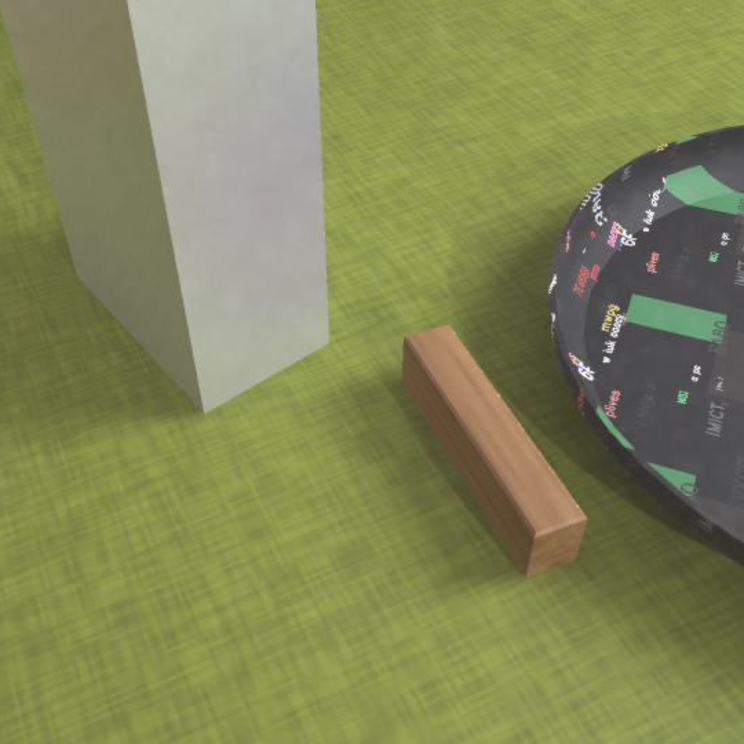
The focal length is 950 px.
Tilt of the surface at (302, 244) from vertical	0 deg
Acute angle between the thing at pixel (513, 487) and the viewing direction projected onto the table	24 deg
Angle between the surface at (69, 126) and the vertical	0 deg
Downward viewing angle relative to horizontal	46 deg
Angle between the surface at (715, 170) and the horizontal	49 deg
